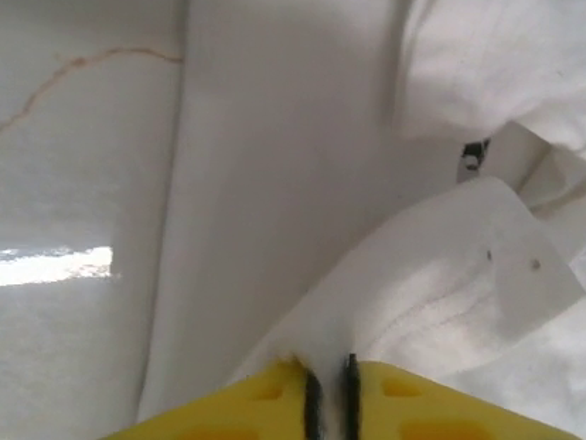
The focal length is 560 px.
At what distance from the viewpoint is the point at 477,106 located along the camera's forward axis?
15.2cm

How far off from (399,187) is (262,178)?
4.6cm

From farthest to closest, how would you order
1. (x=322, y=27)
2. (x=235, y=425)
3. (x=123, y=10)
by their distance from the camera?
(x=322, y=27), (x=123, y=10), (x=235, y=425)

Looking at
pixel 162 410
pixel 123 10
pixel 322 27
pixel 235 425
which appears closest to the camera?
pixel 235 425

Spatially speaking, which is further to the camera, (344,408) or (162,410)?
(162,410)

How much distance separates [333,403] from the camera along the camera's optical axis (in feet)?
0.29

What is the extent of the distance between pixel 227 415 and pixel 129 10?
0.251ft

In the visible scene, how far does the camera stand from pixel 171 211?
0.448 ft

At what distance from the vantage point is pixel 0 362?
0.14 metres

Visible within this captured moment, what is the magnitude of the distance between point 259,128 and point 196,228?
0.100 feet

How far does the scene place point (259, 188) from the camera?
0.14 meters

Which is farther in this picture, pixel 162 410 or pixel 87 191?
pixel 162 410

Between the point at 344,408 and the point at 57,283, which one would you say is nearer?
the point at 344,408

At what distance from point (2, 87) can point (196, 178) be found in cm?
4.6

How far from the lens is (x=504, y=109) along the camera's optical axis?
155 mm

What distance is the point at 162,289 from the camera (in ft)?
0.48

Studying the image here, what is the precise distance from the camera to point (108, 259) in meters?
0.14

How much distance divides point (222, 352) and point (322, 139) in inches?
2.83

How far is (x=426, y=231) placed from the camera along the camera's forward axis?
0.467ft

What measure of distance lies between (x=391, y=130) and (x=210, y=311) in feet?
0.23

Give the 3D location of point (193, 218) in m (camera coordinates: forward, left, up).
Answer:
(0.140, 0.025, 0.001)

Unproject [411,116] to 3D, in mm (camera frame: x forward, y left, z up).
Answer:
(150, -32, 28)

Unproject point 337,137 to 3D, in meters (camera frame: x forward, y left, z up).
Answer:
(0.146, -0.012, 0.022)
